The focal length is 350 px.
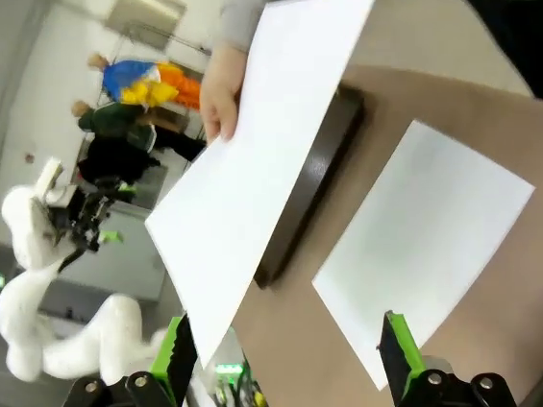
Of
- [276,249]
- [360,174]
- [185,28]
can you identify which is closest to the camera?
[360,174]

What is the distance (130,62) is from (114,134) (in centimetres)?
72.0

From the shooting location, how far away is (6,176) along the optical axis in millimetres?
3455

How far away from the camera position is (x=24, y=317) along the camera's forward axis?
693 mm

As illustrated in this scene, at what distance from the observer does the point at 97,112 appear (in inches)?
117.74

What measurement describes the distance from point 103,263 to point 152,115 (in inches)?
85.64

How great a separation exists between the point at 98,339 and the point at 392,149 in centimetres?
78.4

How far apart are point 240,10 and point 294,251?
0.41m

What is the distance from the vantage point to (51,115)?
3451 millimetres

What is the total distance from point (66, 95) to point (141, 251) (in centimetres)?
222.9

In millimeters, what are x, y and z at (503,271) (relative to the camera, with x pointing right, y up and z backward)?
(229, -65, -287)

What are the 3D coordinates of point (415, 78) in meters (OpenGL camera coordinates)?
(0.212, 0.189, -0.465)

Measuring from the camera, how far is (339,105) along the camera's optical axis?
22.99 inches

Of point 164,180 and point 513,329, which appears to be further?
point 164,180

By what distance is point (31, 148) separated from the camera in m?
3.48

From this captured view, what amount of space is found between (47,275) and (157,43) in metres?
3.55

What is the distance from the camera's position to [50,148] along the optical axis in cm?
358.7

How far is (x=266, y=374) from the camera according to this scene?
577 millimetres

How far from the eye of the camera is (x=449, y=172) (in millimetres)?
379

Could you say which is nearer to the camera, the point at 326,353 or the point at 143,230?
the point at 326,353

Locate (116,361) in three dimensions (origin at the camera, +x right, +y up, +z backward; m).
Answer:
(-0.366, -0.364, -0.701)

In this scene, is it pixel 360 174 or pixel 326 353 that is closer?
pixel 326 353

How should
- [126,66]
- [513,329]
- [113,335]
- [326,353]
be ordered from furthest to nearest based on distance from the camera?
1. [126,66]
2. [113,335]
3. [326,353]
4. [513,329]
